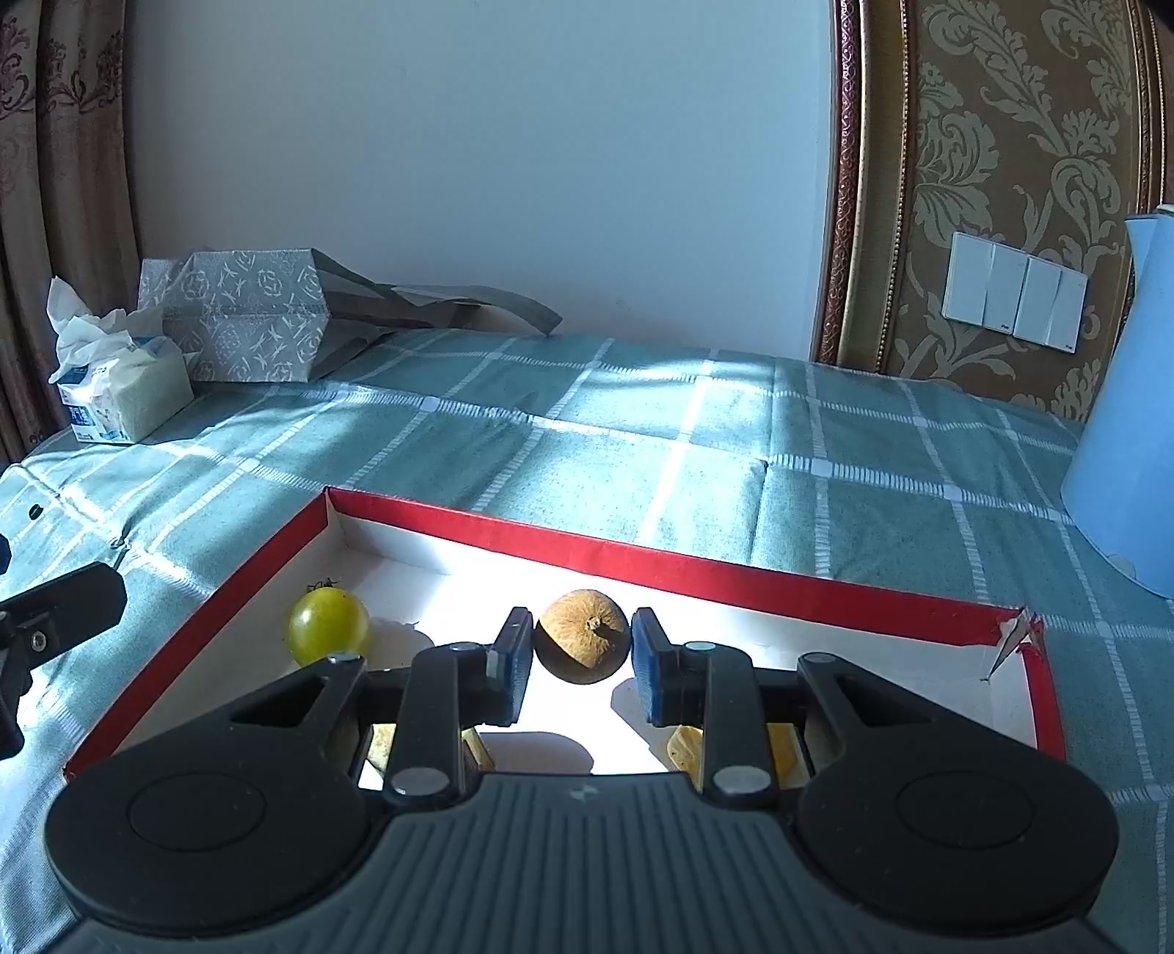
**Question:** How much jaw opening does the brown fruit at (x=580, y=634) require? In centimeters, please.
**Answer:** 2.3 centimeters

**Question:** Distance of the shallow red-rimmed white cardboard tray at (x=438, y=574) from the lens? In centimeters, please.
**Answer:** 23.4 centimeters

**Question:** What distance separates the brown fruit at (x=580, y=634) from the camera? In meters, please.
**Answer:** 0.125 meters

